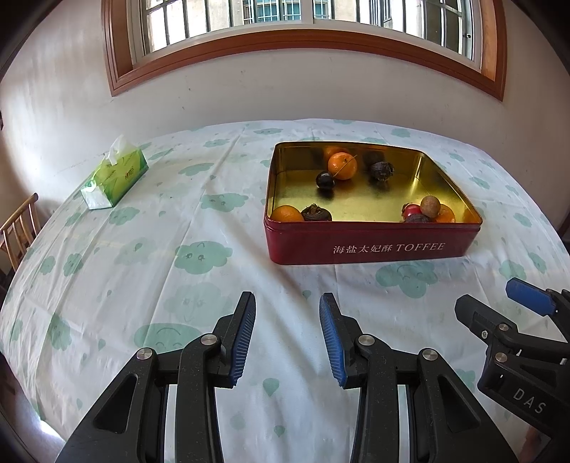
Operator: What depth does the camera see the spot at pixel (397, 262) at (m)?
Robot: 0.200 metres
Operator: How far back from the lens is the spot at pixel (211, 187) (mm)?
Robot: 308 millimetres
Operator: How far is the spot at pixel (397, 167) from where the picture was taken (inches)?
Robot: 12.1 inches
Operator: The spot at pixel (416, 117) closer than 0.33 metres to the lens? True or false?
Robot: false
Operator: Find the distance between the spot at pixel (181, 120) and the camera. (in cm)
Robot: 63.5 centimetres
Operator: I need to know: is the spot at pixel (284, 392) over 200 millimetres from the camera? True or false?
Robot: false
